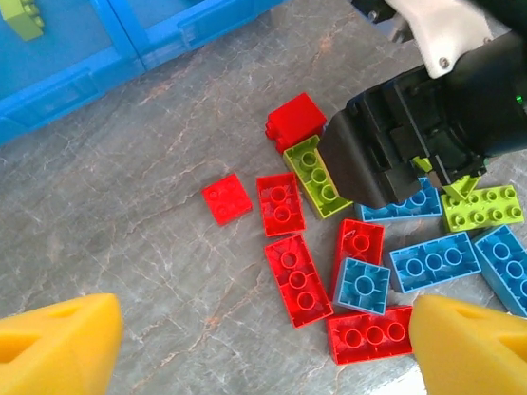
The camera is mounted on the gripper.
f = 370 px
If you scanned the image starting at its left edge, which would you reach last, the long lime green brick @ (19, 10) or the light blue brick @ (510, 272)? the light blue brick
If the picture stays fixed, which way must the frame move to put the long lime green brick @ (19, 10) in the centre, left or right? left
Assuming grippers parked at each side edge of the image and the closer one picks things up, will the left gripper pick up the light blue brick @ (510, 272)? no
